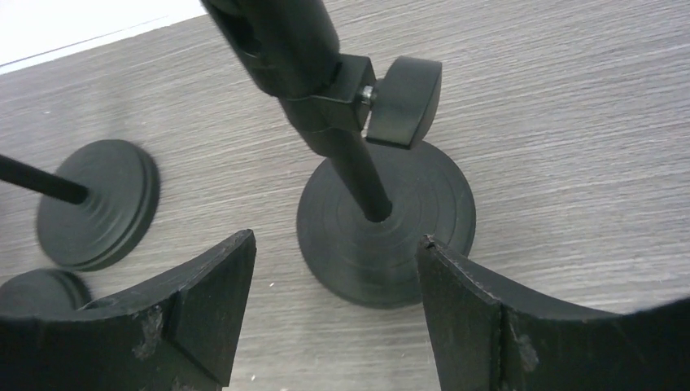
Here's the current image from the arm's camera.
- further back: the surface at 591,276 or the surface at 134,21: The surface at 134,21.
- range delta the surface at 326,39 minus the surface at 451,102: -15.9 centimeters.
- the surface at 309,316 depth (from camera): 21.8 centimeters.
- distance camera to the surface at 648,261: 18.1 centimeters.
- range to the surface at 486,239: 20.6 centimeters.
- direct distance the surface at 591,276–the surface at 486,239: 5.5 centimeters.
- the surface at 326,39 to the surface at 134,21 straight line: 38.7 centimeters.
